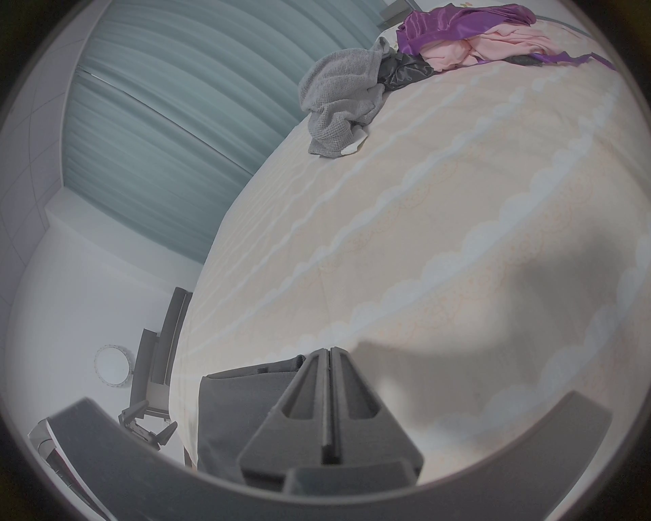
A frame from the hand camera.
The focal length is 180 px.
Would you say the surface at column 328, row 182 sits under 3.7 inches away from the camera?
No

Give me the range from the camera to the surface at column 254, row 335. Answer in a sentence.
The depth of the surface at column 254, row 335 is 7.6 inches.

farther from camera: the surface at column 395, row 323 or the surface at column 280, row 282? Answer in a sentence.
Of the surface at column 395, row 323 and the surface at column 280, row 282, the one sitting further away is the surface at column 280, row 282.

Please report the distance between the lens and the surface at column 273, row 250. Answer in a sentence.
Seen from the camera, the surface at column 273, row 250 lies at a depth of 9.9 inches.

Range to the surface at column 199, row 168? Answer in a sentence.
The camera depth at the surface at column 199, row 168 is 49.1 inches.

Give the depth of the surface at column 256, row 320 relative to the camera. Answer in a sentence.
The camera sees the surface at column 256, row 320 at a depth of 8.1 inches.

Checking: how far is the surface at column 395, row 323 from the surface at column 273, row 250? Answer in a sentence.
The estimated distance from the surface at column 273, row 250 to the surface at column 395, row 323 is 7.9 inches.

